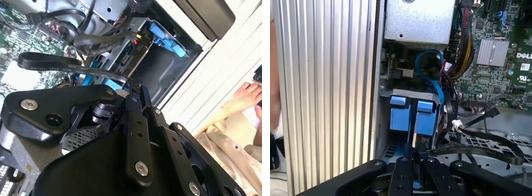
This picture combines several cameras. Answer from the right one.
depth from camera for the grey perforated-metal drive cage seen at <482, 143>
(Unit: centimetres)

28.1 centimetres.

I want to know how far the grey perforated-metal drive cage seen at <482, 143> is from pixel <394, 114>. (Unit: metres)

0.189 metres.

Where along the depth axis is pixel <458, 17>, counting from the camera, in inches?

8.7 inches.

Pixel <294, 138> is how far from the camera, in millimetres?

411 millimetres.

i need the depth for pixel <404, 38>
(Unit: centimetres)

15.6 centimetres.

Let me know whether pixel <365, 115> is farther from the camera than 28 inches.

No.

